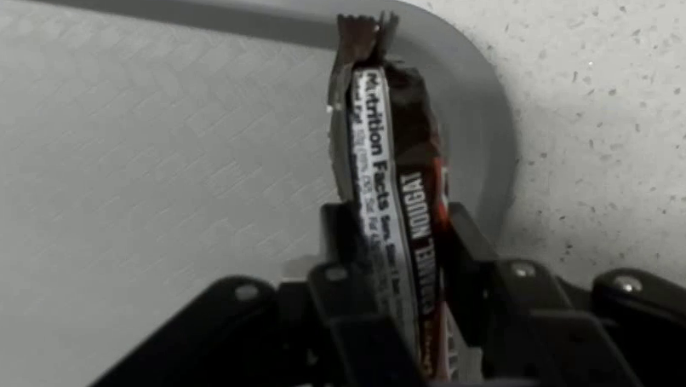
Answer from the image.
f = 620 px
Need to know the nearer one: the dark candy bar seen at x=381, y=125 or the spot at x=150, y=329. the dark candy bar seen at x=381, y=125
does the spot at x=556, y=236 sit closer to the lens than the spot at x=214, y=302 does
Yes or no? no
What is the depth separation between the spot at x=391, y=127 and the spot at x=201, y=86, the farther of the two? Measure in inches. approximately 3.6in
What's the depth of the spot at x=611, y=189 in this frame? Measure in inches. approximately 9.7in
